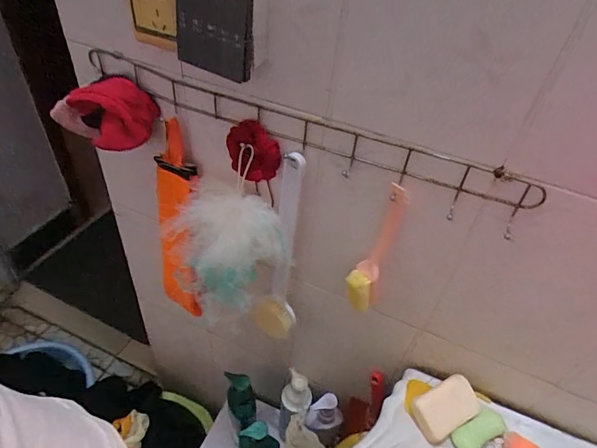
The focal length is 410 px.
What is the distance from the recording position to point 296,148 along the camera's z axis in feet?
1.695

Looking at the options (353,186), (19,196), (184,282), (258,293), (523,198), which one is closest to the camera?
(523,198)

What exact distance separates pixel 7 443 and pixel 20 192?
137.1 cm

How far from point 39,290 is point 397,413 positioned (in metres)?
1.335

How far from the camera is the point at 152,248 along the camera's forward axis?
768 millimetres

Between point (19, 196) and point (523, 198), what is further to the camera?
point (19, 196)

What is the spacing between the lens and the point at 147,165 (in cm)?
63.1

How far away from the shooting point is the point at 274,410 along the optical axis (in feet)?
3.183

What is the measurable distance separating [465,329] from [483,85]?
1.178 ft

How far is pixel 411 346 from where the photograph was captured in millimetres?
658

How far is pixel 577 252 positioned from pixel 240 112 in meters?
0.422

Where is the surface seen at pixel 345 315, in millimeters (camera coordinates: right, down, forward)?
(77, 151, 680)

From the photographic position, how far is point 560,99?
377mm

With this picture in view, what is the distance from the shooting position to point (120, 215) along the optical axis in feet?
2.470

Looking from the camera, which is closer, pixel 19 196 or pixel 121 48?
pixel 121 48

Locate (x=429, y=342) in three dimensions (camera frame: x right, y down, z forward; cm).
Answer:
(20.3, 18.3, 63.9)

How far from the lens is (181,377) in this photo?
3.954ft

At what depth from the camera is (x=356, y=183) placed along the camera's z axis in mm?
502

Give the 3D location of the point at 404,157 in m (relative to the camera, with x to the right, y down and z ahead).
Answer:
(0.119, -0.074, 0.462)

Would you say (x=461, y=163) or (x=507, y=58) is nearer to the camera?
(x=507, y=58)

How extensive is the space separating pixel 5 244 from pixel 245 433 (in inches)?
46.08

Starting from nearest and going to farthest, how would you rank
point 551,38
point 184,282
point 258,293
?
point 551,38 → point 184,282 → point 258,293

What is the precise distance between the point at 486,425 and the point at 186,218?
0.518 meters
